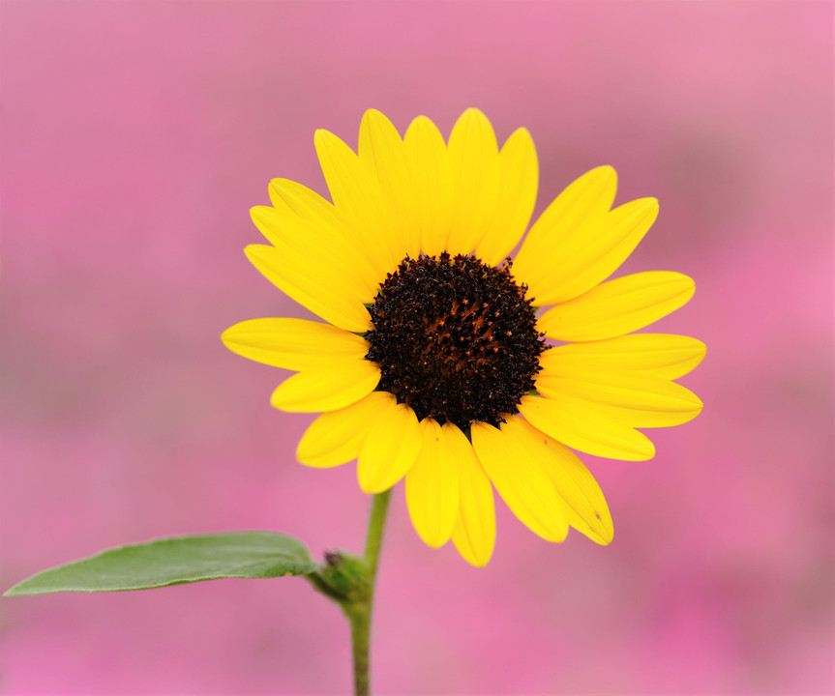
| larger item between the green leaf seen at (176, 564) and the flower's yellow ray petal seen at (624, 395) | the green leaf |
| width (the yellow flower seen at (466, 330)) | 7.5 cm |
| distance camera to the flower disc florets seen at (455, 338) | 21.1 cm |
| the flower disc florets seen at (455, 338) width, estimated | 3.1 cm |
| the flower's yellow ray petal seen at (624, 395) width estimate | 0.8 cm |
